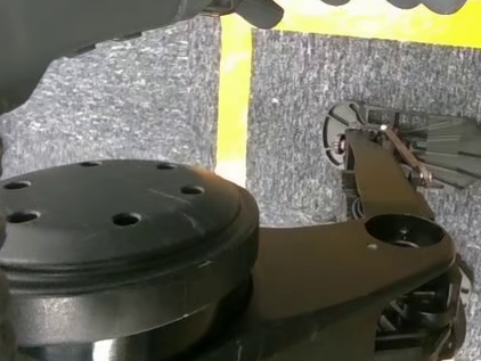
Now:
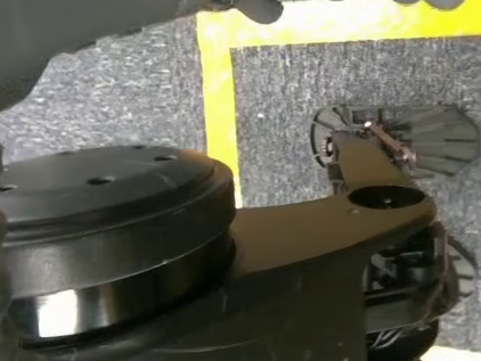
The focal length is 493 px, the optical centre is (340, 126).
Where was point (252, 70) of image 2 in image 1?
[272, 53]
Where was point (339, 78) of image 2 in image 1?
[359, 74]
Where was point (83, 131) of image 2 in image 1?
[95, 91]
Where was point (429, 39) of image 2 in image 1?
[456, 48]
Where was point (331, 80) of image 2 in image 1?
[351, 75]
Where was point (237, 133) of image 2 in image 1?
[249, 115]
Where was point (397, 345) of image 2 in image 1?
out of view
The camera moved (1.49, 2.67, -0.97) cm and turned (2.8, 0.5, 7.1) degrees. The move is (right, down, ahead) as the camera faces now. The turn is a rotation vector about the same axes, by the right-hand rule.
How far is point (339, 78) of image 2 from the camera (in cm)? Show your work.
Match in image 1: (359, 74)
Lens distortion: small
With the camera's turn undone = (359, 74) rotated by (-2.8, -0.5, -7.1) degrees = (350, 97)
Shift in y = 97 - 78 = 19 px
Pixels from centre = 97 - 126 = -29 px
Depth = (focal length * move down - pixels from centre * move ahead) / shift = (493 * 2.67 - (-29) * (-0.97)) / 19 = (1316.31 - 28.13) / 19 = 1288.18 / 19 = 67.8 cm
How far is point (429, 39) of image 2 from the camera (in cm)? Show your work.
Match in image 1: (456, 48)
Lens distortion: small
With the camera's turn undone = (456, 48) rotated by (-2.8, -0.5, -7.1) degrees = (442, 59)
Shift in y = 59 - 39 = 20 px
Pixels from centre = 59 - 126 = -67 px
Depth = (focal length * move down - pixels from centre * move ahead) / shift = (493 * 2.67 - (-67) * (-0.97)) / 20 = (1316.31 - 64.99) / 20 = 1251.32 / 20 = 62.6 cm
